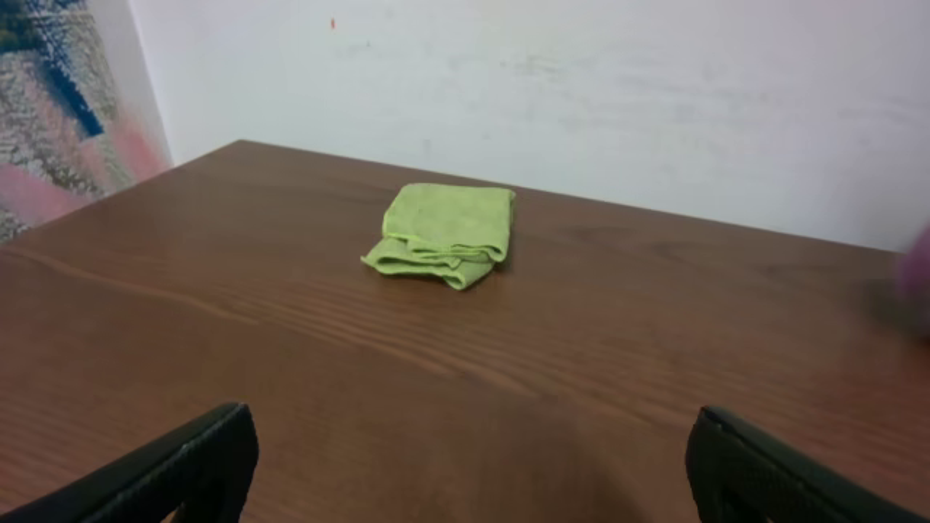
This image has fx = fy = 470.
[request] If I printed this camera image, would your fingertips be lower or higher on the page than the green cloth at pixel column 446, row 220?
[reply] lower
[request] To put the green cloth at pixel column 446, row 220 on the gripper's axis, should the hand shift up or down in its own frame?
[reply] down
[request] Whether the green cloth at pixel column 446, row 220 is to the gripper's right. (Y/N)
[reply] N
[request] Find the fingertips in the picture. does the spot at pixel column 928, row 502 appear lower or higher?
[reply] lower
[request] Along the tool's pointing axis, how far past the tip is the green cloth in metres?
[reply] 0.352 m
